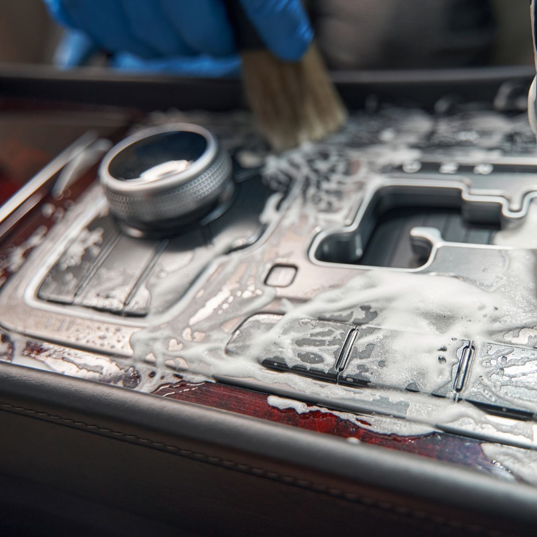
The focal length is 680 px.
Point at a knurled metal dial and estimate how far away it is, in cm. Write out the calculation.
Location: (165, 176)
Endpoints: (105, 189), (229, 162)
Size in pixels = √((229 − 105)² + (189 − 162)²) = 127 px
Real size ≈ 5.1 cm
Distance = focal length × real size ÷ size in pixels = 680 × 5.1 ÷ 127 = 27.3 cm
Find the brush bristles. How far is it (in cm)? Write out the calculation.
Location: (291, 97)
Endpoints: (242, 52), (330, 133)
Size in pixels = √((330 − 242)² + (133 − 52)²) = 120 px
Real size ≈ 5.6 cm
Distance = focal length × real size ÷ size in pixels = 680 × 5.6 ÷ 120 = 31.7 cm
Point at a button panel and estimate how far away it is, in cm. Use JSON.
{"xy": [431, 366], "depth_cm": 21.1}
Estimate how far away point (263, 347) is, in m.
0.227
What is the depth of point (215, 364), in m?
0.225
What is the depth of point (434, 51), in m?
0.412
